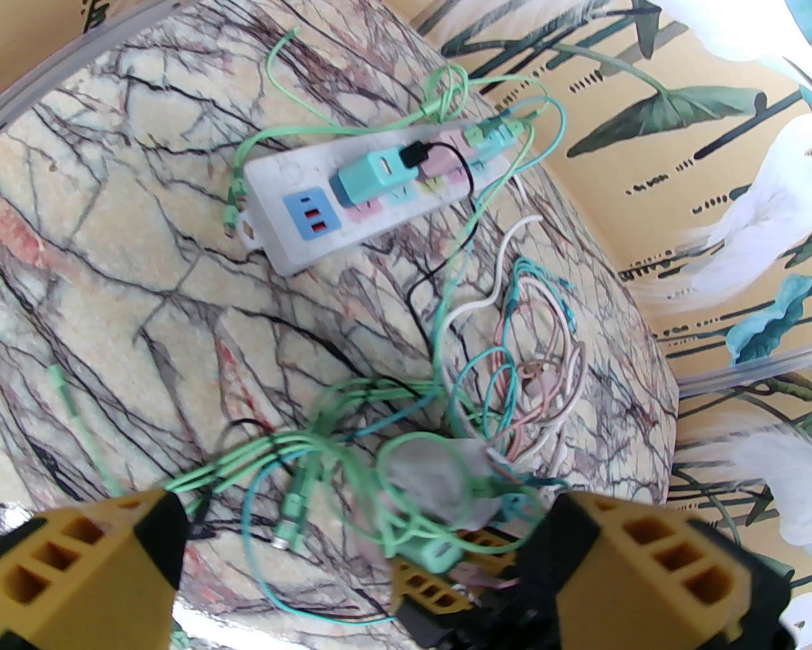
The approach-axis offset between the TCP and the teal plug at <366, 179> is 8.1 inches.
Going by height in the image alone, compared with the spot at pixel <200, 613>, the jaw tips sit higher.
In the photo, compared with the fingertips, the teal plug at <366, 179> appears higher.
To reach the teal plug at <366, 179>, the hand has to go right.
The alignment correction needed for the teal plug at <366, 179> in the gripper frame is 0.5 inches right and 1.5 inches up.
